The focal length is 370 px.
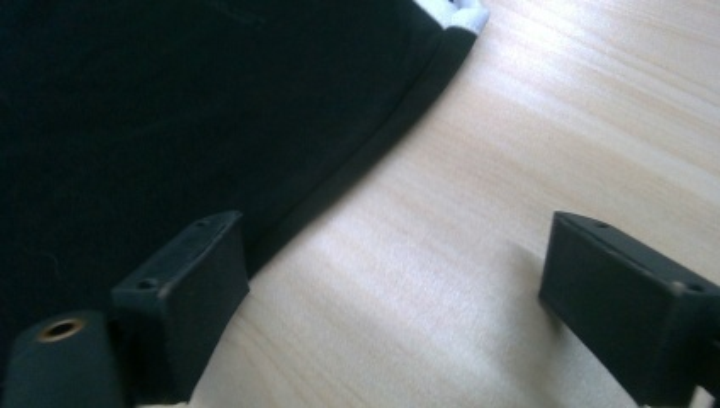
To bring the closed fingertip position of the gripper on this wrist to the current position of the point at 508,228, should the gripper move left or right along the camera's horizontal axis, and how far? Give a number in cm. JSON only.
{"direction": "right", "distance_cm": 3.8}

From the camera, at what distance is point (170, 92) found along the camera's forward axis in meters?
0.130

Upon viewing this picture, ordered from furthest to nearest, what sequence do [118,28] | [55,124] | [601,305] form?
[118,28] > [55,124] > [601,305]

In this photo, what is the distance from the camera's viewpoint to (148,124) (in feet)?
0.399

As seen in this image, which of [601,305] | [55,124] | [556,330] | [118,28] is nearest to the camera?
[601,305]

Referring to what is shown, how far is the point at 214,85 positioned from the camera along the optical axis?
13.0 cm

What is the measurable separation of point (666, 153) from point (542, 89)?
0.151 feet

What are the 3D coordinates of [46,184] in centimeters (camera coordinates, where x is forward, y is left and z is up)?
(10.8, 9.2, 0.6)

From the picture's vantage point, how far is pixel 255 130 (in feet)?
0.382

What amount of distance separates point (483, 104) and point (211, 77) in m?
0.099

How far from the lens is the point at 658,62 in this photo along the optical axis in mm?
142

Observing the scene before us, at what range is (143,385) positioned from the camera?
61 millimetres

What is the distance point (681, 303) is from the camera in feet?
0.186

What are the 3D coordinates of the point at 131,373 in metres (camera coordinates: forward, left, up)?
(0.061, 0.038, -0.028)

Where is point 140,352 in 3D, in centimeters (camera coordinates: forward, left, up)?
(6.0, 3.6, -2.4)

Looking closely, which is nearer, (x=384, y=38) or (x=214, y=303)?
(x=214, y=303)

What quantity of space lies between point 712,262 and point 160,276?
0.146 metres

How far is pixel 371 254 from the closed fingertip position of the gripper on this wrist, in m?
0.010

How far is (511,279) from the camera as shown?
0.355ft

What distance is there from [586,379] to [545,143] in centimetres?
7.4

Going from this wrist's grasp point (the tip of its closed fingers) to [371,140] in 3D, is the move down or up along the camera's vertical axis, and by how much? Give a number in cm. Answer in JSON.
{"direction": "up", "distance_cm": 2.9}

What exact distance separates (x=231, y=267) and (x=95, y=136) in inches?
3.04

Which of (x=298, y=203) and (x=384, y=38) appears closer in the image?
(x=298, y=203)

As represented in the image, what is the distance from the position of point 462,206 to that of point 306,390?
71mm

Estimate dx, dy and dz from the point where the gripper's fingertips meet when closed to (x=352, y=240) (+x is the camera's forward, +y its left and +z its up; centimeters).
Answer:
(0.2, 1.1, -0.5)

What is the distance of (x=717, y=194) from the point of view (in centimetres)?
11.8

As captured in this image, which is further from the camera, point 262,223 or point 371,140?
point 371,140
